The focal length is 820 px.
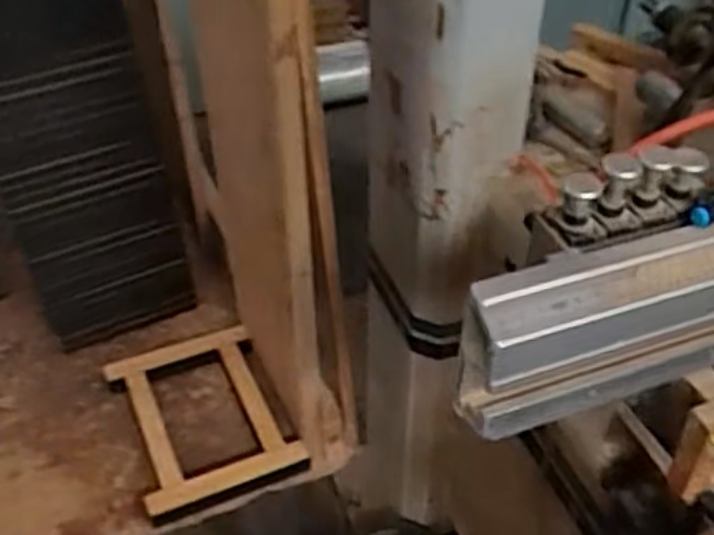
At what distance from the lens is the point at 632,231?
40.1 centimetres

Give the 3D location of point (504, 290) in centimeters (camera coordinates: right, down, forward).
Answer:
(6.7, 1.1, 37.3)

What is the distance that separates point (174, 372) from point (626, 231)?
838 mm

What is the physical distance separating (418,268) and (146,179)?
0.424 m

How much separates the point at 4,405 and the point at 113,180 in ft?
1.108

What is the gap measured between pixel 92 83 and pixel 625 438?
697 mm

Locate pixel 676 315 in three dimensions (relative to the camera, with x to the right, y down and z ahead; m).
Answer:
(0.159, 0.024, 0.399)

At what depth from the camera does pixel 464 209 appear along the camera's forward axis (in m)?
1.147

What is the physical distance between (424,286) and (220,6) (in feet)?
1.784

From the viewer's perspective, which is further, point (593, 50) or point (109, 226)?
point (593, 50)

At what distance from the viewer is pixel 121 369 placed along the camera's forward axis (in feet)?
3.656

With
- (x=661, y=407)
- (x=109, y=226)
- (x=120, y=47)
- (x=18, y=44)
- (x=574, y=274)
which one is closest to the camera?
(x=574, y=274)

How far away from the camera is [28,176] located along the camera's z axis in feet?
3.545

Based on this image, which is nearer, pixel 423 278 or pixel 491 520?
pixel 423 278

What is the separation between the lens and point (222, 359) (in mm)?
1146

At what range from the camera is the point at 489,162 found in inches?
42.91

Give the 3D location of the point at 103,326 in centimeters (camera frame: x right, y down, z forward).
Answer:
(-36.6, 8.7, 123.1)

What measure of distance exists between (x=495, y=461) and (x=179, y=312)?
653 mm

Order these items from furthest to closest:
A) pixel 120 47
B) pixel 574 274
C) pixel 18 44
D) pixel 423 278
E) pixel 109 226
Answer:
pixel 423 278 > pixel 109 226 > pixel 18 44 > pixel 120 47 > pixel 574 274

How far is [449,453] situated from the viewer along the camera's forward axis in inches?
61.92

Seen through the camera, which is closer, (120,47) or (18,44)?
(120,47)

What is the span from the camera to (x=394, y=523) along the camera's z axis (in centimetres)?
171.7

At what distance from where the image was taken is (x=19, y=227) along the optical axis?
1.188m
